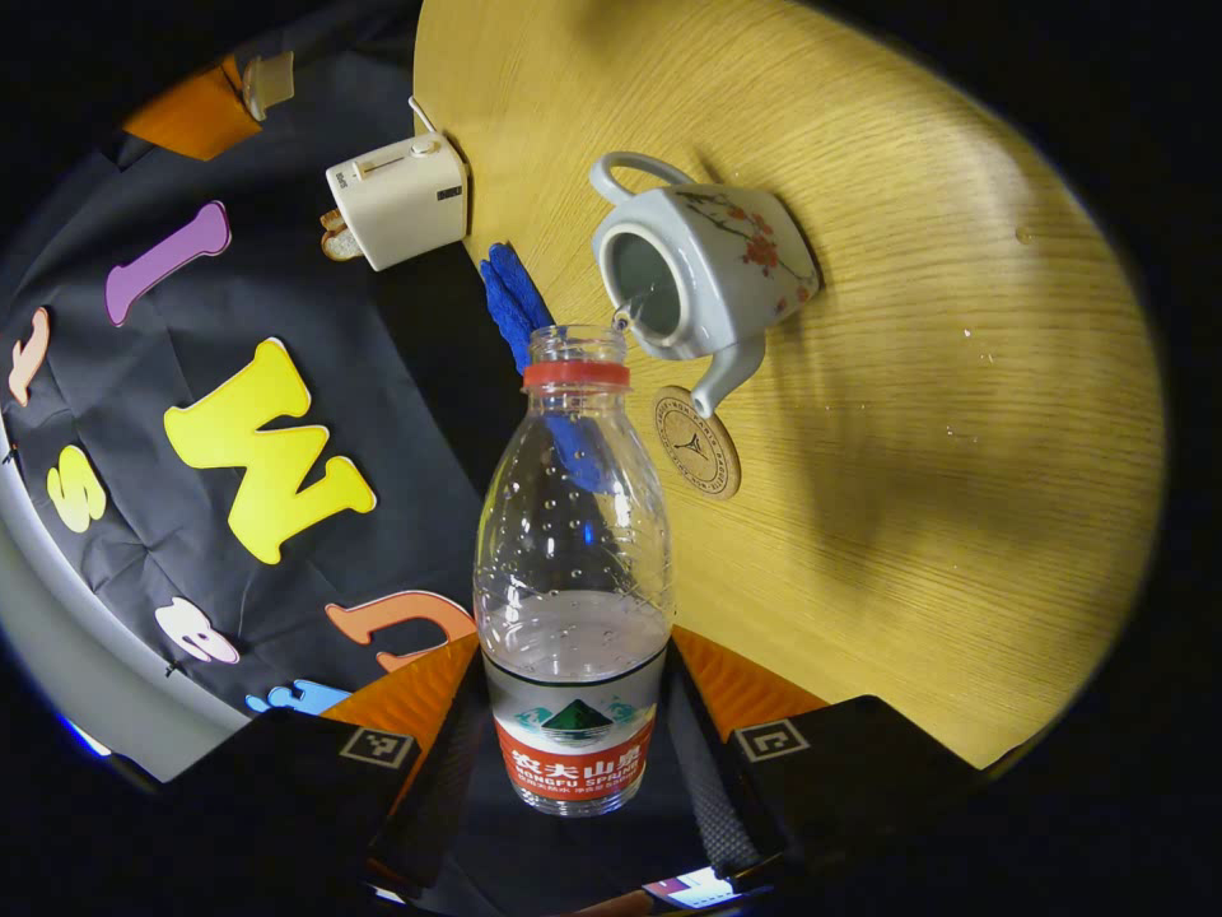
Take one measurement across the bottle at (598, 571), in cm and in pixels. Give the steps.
Physical span ≈ 5.0 cm
Edges: (475, 571), (670, 571)
Span in the image = 670 − 475 = 195 px
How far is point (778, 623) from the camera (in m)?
0.302
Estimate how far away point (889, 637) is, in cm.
16.7
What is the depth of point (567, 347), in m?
0.095
